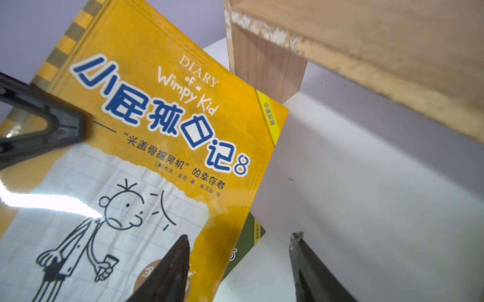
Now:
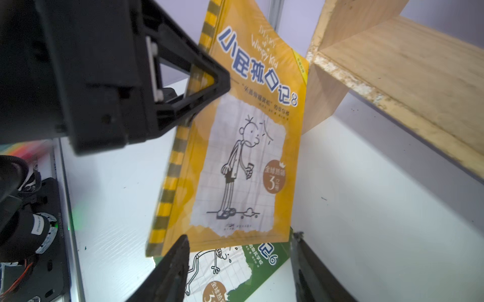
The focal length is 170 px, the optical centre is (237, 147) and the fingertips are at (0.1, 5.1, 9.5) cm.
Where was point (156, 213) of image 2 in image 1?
out of view
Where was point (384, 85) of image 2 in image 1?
[299, 26]
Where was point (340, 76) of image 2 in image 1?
[256, 28]
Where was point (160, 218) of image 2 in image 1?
out of view
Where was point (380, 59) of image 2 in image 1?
[302, 3]
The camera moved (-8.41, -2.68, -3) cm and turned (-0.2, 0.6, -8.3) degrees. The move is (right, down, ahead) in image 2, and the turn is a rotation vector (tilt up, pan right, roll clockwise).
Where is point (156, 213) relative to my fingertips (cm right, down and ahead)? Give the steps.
In image 1: out of view, so can't triangulate
Depth ≈ 11.3 cm
Right of the camera ≈ -5.4 cm
Down from the camera ≈ 4.1 cm
Offset = (right, down, depth) − fingertips = (-5.4, 4.1, 11.3) − (0.1, 5.1, 9.5) = (-5.5, -1.0, 1.8) cm
Between the fingers? no
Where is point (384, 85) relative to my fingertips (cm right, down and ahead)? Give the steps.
In image 1: (299, 26)
Lens distortion: small
With the camera's turn undone = (299, 26) rotated by (0.2, -0.6, 8.3) degrees = (314, 36)
Shift in x = 314 − 384 = -70 px
Pixels from centre = 314 − 237 = 77 px
Depth = (focal length × move right − pixels from centre × move ahead) / shift = (170 × (-8.41) − 77 × (-3)) / (-70) = (-1429.7 − (-231)) / (-70) = -1198.7 / (-70) = 17.1 cm
Right of the camera ≈ 14.9 cm
Down from the camera ≈ -5.8 cm
Offset = (right, down, depth) − fingertips = (14.9, -5.8, 17.1) − (0.1, 5.1, 9.5) = (14.8, -10.9, 7.6) cm
Between the fingers? no
